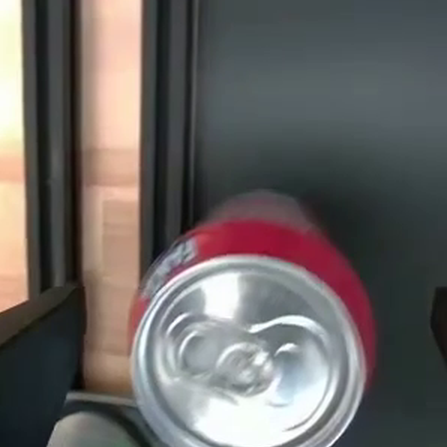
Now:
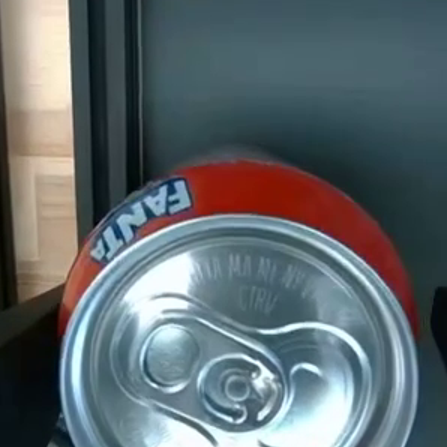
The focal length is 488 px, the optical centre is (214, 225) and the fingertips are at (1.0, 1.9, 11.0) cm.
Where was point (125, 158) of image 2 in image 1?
[181, 189]
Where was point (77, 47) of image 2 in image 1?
[146, 96]
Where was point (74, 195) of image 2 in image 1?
[137, 219]
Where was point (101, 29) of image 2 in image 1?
[165, 83]
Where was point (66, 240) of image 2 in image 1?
[128, 255]
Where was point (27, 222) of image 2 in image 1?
[95, 239]
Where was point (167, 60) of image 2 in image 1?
[216, 108]
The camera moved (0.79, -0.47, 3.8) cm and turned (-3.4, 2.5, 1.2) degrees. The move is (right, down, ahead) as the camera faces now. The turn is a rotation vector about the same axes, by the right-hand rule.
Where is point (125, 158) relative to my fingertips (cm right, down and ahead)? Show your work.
Same point in image 1: (181, 189)
Lens distortion: small
With the camera's turn undone = (181, 189) rotated by (3.4, -2.5, -1.2) degrees = (158, 160)
Shift in x = 158 - 125 = 33 px
Pixels from centre = 158 - 214 = -56 px
Depth = (focal length * move right - pixels from centre * move ahead) / shift = (488 * 0.79 - (-56) * 3.8) / 33 = (385.52 - (-212.8)) / 33 = 598.32 / 33 = 18.1 cm
Right of the camera = (x - centre x) * depth / focal length = (125 - 214) * 18.1 / 488 = -3.3 cm
Down from the camera = (y - centre y) * depth / focal length = (158 - 225) * 18.1 / 488 = -2.5 cm
Offset = (right, down, depth) - fingertips = (-3.3, -2.5, 18.1) - (1.0, 1.9, 11.0) = (-4.3, -4.4, 7.1) cm
Between the fingers? no
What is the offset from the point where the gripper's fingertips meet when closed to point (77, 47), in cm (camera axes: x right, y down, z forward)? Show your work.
Same point in image 1: (146, 96)
Lens distortion: small
With the camera's turn undone = (146, 96) rotated by (3.4, -2.5, -1.2) degrees = (120, 65)
Shift in x = 120 - 77 = 43 px
Pixels from centre = 120 - 214 = -94 px
Depth = (focal length * move right - pixels from centre * move ahead) / shift = (488 * 0.79 - (-94) * 3.8) / 43 = (385.52 - (-357.2)) / 43 = 742.72 / 43 = 17.3 cm
Right of the camera = (x - centre x) * depth / focal length = (77 - 214) * 17.3 / 488 = -4.9 cm
Down from the camera = (y - centre y) * depth / focal length = (47 - 225) * 17.3 / 488 = -6.3 cm
Offset = (right, down, depth) - fingertips = (-4.9, -6.3, 17.3) - (1.0, 1.9, 11.0) = (-5.9, -8.2, 6.3) cm
Between the fingers? no
